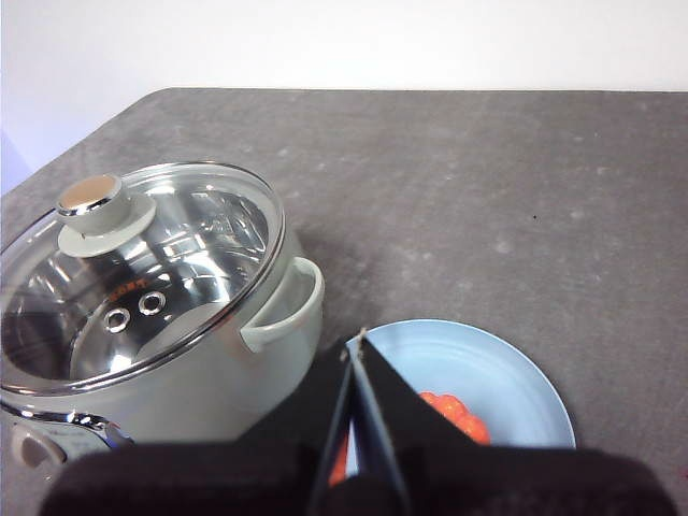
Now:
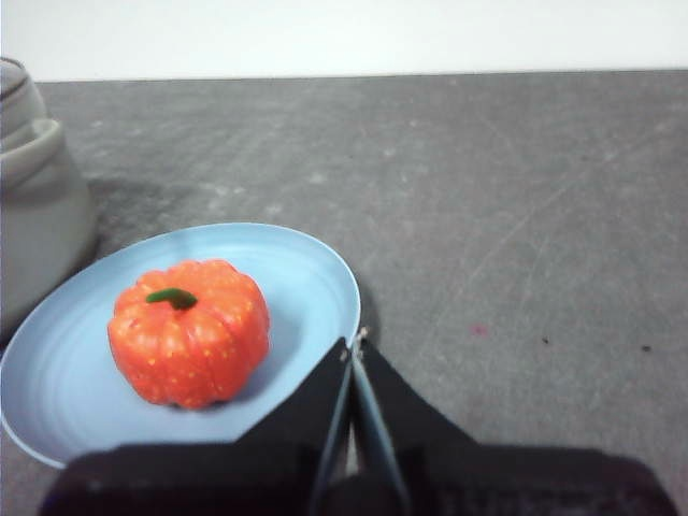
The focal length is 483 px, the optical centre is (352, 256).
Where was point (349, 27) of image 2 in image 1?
[527, 41]
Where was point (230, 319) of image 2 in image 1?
hidden
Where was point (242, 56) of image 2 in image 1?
[409, 69]
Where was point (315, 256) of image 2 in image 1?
[520, 367]
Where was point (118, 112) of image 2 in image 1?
[299, 137]
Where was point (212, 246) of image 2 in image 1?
[420, 338]
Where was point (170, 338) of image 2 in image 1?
hidden
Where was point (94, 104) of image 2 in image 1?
[274, 125]
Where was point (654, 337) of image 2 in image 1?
out of view
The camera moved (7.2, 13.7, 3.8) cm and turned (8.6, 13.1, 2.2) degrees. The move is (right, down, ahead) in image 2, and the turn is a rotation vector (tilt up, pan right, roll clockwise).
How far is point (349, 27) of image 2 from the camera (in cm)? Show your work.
Match in image 1: (527, 41)
Lens distortion: small
With the camera's turn undone = (527, 41) rotated by (-8.6, -13.1, -2.2) degrees = (398, 128)
Shift in y = 128 - 27 = 101 px
Pixels from centre = 128 - 256 = -128 px
Depth = (focal length · move down - pixels from centre · move ahead) / shift = (483 · 13.7 - (-128) · 3.8) / 101 = (6617.1 - (-486.4)) / 101 = 7103.5 / 101 = 70.3 cm
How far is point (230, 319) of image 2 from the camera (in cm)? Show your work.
Match in image 1: hidden, so can't triangulate
Depth ≈ 23.8 cm
